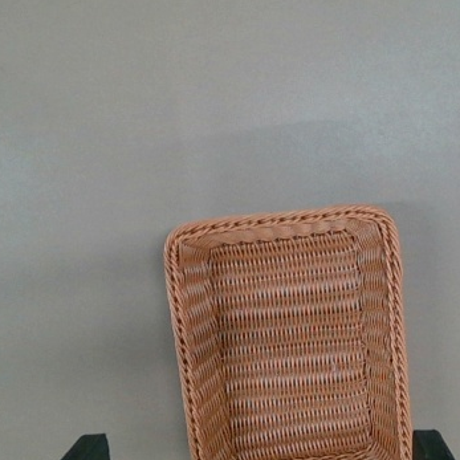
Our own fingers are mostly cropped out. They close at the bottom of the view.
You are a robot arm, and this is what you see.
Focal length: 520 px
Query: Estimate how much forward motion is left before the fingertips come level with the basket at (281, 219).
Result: Approximately 373 millimeters.
